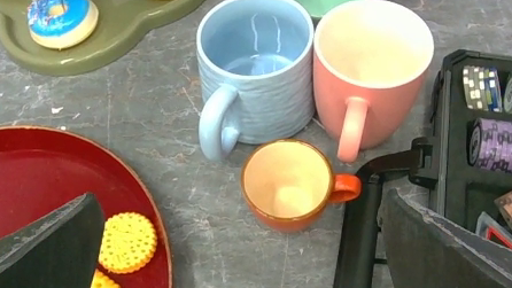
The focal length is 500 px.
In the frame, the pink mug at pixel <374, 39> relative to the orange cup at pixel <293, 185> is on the right.
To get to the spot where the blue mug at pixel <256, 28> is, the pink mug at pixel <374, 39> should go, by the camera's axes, 0.087 m left, 0.021 m up and 0.052 m forward.
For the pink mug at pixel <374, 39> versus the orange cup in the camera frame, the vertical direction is up.
